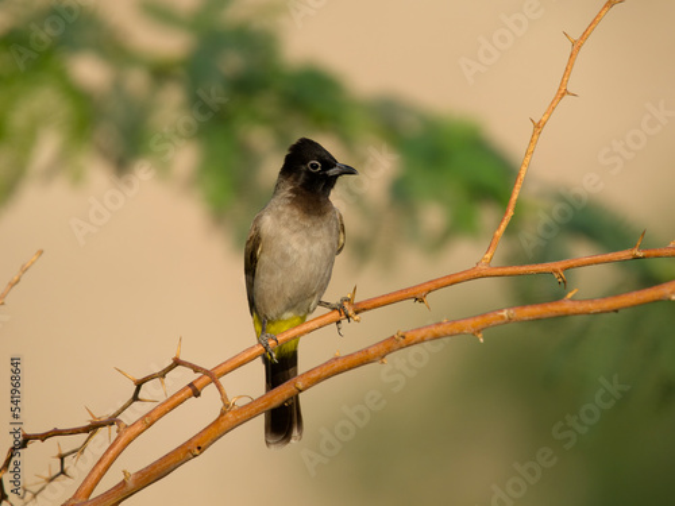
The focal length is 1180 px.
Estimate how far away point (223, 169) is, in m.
0.530
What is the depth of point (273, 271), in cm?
68.7
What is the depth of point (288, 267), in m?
0.682
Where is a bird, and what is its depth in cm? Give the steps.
Position in the image: (293, 267)
Opposite edges: (269, 445), (307, 138)
Size in the image = √((307 − 269)² + (445 − 138)²) = 309 px
Real size ≈ 18.0 cm
Distance from the camera = focal length × real size ÷ size in the image = 1180 × 18.0 ÷ 309 = 68.7 cm
